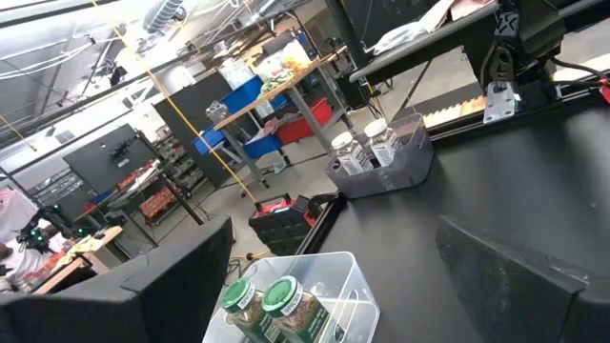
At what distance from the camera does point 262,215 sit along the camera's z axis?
2179 millimetres

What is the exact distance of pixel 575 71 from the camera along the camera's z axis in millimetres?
545

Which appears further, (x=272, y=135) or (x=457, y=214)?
(x=272, y=135)

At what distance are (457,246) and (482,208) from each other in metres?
0.376

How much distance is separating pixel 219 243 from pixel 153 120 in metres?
5.870

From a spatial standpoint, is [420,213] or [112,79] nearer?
[420,213]

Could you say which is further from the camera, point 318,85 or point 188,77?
point 188,77

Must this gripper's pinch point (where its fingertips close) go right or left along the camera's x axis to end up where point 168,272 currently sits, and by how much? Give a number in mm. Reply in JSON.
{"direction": "left", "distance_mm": 40}

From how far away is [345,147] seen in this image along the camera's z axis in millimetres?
646

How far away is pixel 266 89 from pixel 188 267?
10.718 feet

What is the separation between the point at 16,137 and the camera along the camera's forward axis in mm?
3967

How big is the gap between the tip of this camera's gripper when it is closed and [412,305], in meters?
0.300

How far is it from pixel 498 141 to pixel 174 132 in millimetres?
5375

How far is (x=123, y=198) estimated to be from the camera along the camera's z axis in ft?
9.381

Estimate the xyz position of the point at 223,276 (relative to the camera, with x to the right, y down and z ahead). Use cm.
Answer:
(-2.7, 3.2, 9.7)

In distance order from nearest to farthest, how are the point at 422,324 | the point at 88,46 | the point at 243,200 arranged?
the point at 422,324 → the point at 243,200 → the point at 88,46

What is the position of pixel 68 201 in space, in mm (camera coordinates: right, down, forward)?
(-2805, 319, 3575)

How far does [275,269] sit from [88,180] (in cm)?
305.9

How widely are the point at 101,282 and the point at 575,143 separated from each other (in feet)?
1.783

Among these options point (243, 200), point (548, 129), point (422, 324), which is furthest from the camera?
point (243, 200)

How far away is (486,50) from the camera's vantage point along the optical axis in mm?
826

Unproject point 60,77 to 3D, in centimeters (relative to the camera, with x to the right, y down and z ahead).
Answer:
(-361.2, -141.3, 446.0)

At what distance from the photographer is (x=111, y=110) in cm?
480.2

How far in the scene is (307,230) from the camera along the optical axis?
6.751 ft

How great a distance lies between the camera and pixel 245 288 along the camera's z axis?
36.6 centimetres

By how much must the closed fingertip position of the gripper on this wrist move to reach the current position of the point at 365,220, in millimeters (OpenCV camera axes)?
(94, 64, 446)

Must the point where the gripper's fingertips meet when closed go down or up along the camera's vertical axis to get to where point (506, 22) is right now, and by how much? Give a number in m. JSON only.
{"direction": "up", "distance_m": 0.251}
